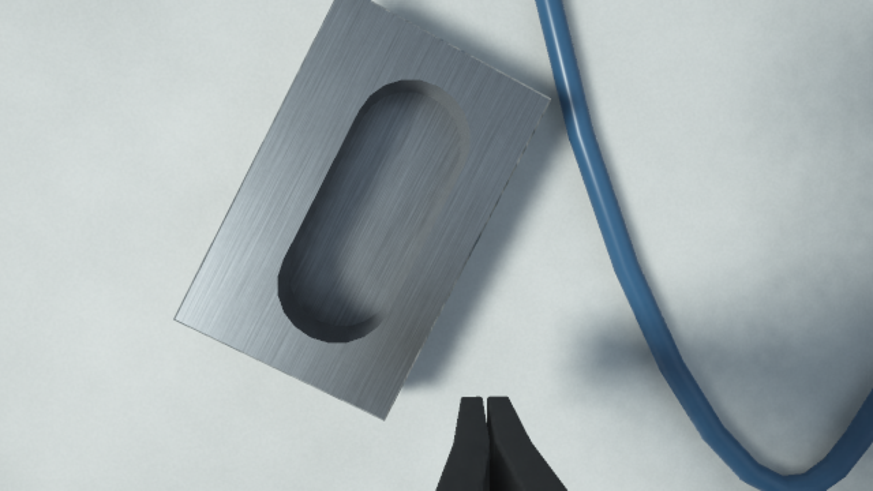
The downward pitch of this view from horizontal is 84°.
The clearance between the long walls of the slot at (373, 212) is 1in.
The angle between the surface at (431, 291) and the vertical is 90°.
